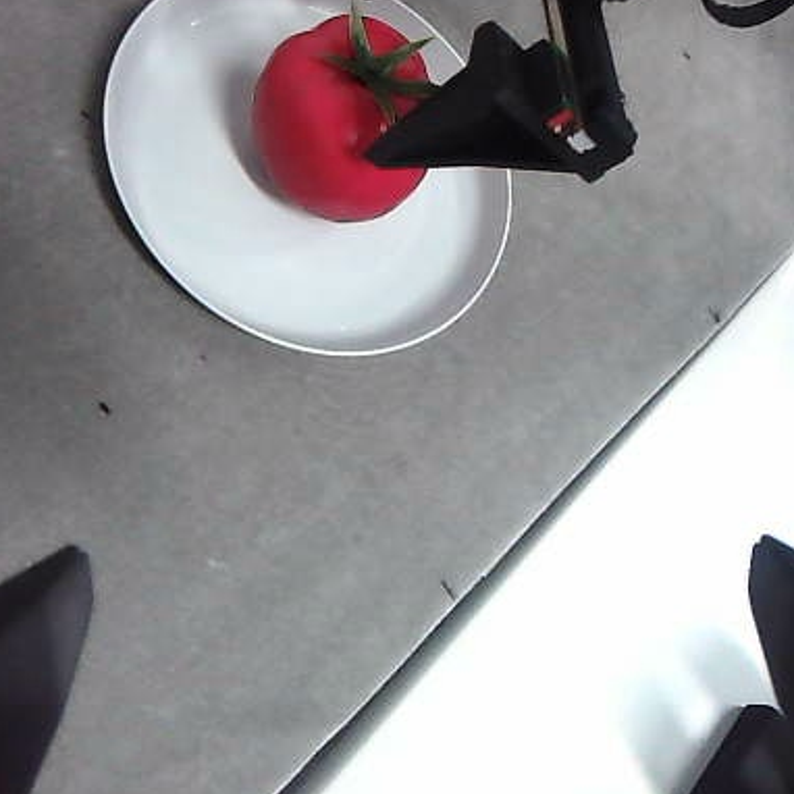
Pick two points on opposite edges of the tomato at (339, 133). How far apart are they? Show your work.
Actual span ≈ 8.3 cm
Edge pixels: (333, 221), (348, 14)
Span in the image = √((348 − 333)² + (221 − 14)²) = 208 px
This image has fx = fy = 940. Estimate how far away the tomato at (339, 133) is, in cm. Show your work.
Depth = focal length × actual span / span in the image = 940 × 8.3 / 208 = 37.5 cm
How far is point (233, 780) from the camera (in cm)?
34.5
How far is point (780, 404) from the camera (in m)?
0.51
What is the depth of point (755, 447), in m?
0.50
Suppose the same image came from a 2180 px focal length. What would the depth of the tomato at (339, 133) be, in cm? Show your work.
Depth = focal length × actual span / span in the image = 2180 × 8.3 / 208 = 87.0 cm
